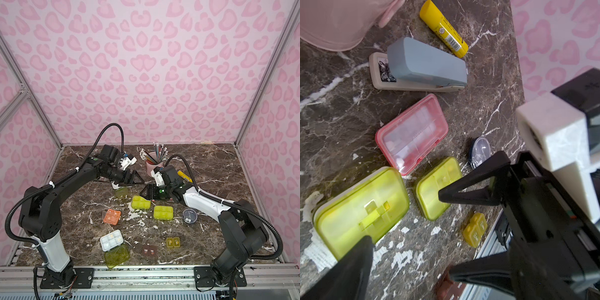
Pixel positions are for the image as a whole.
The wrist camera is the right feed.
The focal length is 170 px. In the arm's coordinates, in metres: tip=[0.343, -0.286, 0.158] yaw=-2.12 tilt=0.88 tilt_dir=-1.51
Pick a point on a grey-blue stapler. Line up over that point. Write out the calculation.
Grey-blue stapler: pixel (425, 67)
Where the gripper would land: (361, 200)
Error right in the image ≈ 0.057 m
Error up in the image ≈ 0.136 m
Image right, in the arm's axes = (cos(yaw), sin(yaw)) = (cos(-2.12), sin(-2.12)) = (-0.522, -0.853)
Image up, in the arm's axes = (-sin(yaw), cos(yaw)) = (0.853, -0.522)
Move = error right × image right + error up × image up = 0.057 × (-0.522, -0.853) + 0.136 × (0.853, -0.522) = (0.086, -0.120) m
New position = tip + move = (0.343, -0.286) + (0.086, -0.120) = (0.429, -0.406) m
Distance to move = √(0.086² + (-0.120)²) = 0.148 m
Lined up before moving (within 0.02 m)? 0.148 ≥ 0.02, so no
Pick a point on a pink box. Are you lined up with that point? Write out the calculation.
Pink box: pixel (411, 133)
Where the gripper would land: (361, 200)
Error right in the image ≈ 0.069 m
Error up in the image ≈ 0.070 m
Image right, in the arm's axes = (cos(yaw), sin(yaw)) = (cos(-2.12), sin(-2.12)) = (-0.522, -0.853)
Image up, in the arm's axes = (-sin(yaw), cos(yaw)) = (0.853, -0.522)
Move = error right × image right + error up × image up = 0.069 × (-0.522, -0.853) + 0.070 × (0.853, -0.522) = (0.024, -0.095) m
New position = tip + move = (0.343, -0.286) + (0.024, -0.095) = (0.367, -0.381) m
Distance to move = √(0.024² + (-0.095)²) = 0.098 m
Lined up (within 0.02 m)? 0.098 ≥ 0.02, so no
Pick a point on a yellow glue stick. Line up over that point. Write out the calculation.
Yellow glue stick: pixel (443, 29)
Where the gripper would land: (361, 200)
Error right in the image ≈ 0.128 m
Error up in the image ≈ 0.228 m
Image right, in the arm's axes = (cos(yaw), sin(yaw)) = (cos(-2.12), sin(-2.12)) = (-0.522, -0.853)
Image up, in the arm's axes = (-sin(yaw), cos(yaw)) = (0.853, -0.522)
Move = error right × image right + error up × image up = 0.128 × (-0.522, -0.853) + 0.228 × (0.853, -0.522) = (0.128, -0.228) m
New position = tip + move = (0.343, -0.286) + (0.128, -0.228) = (0.471, -0.514) m
Distance to move = √(0.128² + (-0.228)²) = 0.261 m
Lined up before moving (within 0.02 m)? 0.261 ≥ 0.02, so no
